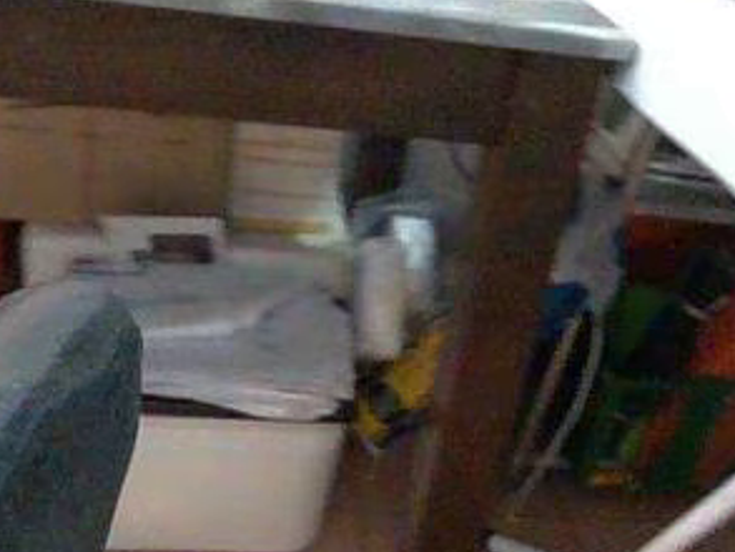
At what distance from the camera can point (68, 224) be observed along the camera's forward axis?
1.183 meters

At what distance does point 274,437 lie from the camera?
106.6 cm

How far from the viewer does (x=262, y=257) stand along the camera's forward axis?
1197mm

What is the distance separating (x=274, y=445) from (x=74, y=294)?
99.6 centimetres

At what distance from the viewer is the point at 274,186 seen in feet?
4.022

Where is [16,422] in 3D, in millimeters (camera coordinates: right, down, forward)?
(-25, 10, 73)

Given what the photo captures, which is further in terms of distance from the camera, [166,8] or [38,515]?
[166,8]

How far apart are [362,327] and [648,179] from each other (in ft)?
1.208

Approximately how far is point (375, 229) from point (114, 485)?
46.28 inches

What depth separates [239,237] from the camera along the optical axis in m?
1.216

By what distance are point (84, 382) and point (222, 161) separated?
1109 millimetres

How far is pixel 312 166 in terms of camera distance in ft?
3.989

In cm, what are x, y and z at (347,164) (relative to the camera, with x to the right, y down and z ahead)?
(-2.4, -14.0, 129.3)

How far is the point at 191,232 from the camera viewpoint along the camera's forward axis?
114.8 cm

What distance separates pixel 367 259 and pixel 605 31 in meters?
0.577

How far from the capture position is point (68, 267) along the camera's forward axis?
3.817ft

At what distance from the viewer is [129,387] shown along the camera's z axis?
0.314 ft

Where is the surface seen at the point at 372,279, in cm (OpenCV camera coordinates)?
(0.7, 0.4, 119.9)

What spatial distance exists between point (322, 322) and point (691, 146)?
0.602 metres
